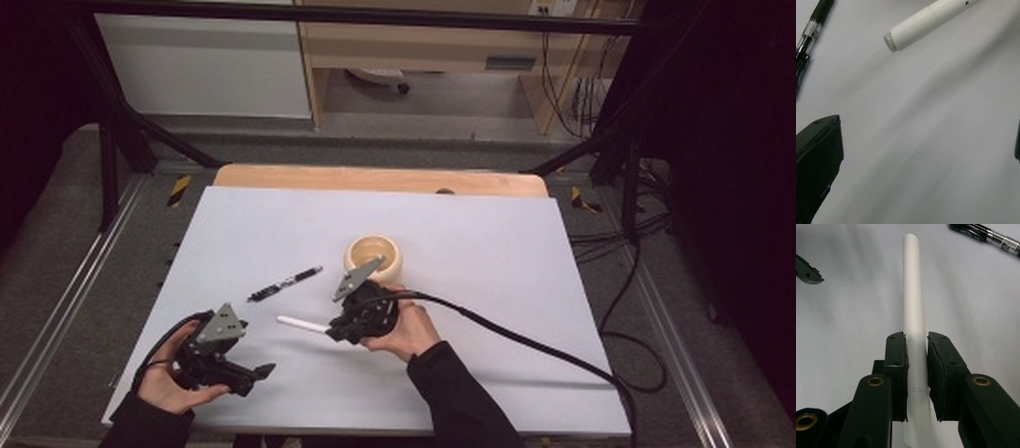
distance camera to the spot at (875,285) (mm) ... 213
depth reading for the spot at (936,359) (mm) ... 82
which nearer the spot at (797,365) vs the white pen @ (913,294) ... white pen @ (913,294)
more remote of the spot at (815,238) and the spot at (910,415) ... spot at (815,238)
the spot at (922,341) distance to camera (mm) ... 97
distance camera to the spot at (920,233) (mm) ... 237
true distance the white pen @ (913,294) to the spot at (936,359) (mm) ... 44
